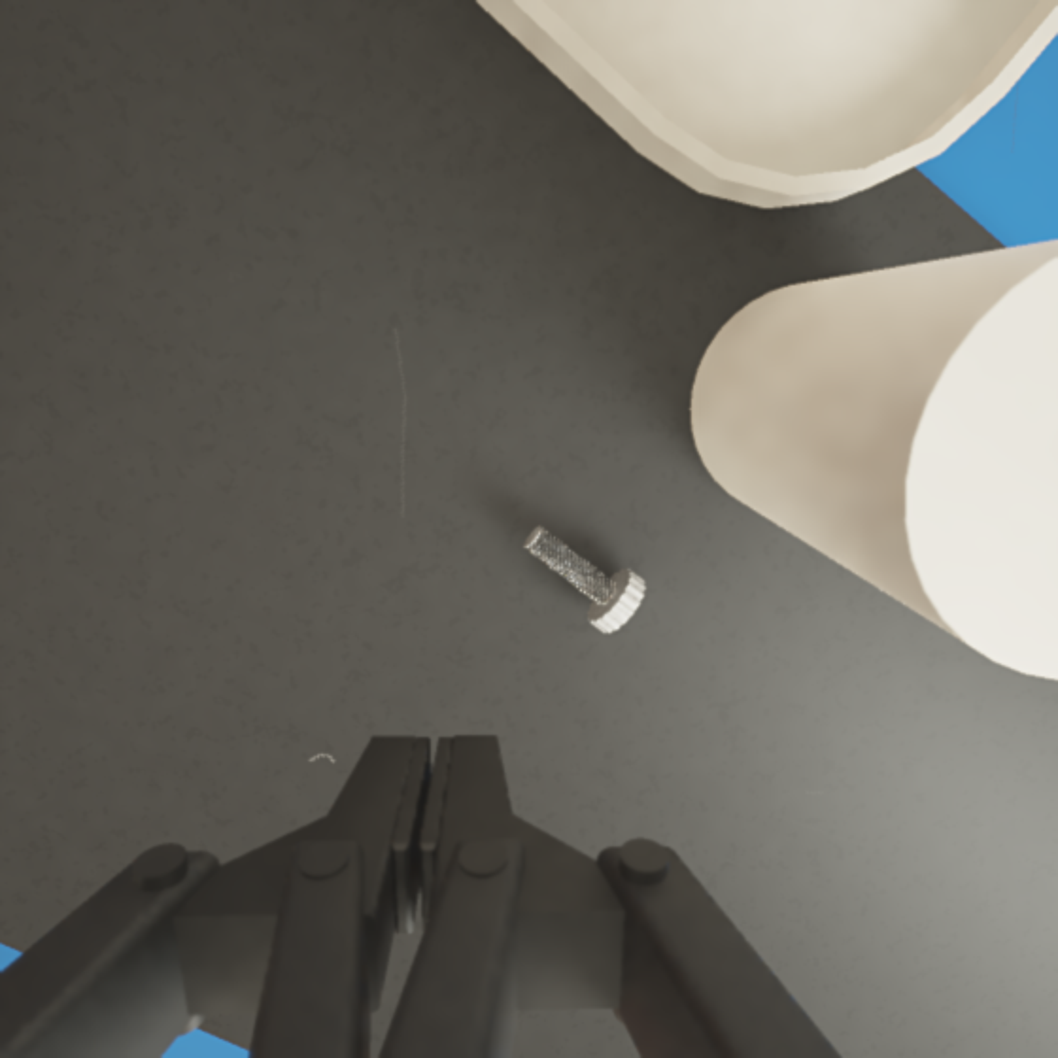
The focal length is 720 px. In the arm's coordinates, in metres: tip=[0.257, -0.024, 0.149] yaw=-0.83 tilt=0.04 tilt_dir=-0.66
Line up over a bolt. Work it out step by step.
Bolt: at (605, 592)
Spot straight below the gripper: (455, 592)
Error right in the image ~ 0.032 m
Error up in the image ~ 0.003 m
Image right, in the arm's axes = (cos(yaw), sin(yaw)) = (cos(-0.83), sin(-0.83)) = (0.675, -0.738)
Image up, in the arm's axes = (-sin(yaw), cos(yaw)) = (0.738, 0.675)
Move = error right * image right + error up * image up = 0.032 * (0.675, -0.738) + 0.003 * (0.738, 0.675) = (0.024, -0.022) m
Goal = tip + move = (0.257, -0.024) + (0.024, -0.022) = (0.281, -0.046) m
Distance to move = sqrt(0.024**2 + (-0.022)**2) = 0.033 m
Lined up to begin with (within 0.02 m)? 0.033 >= 0.02, so no
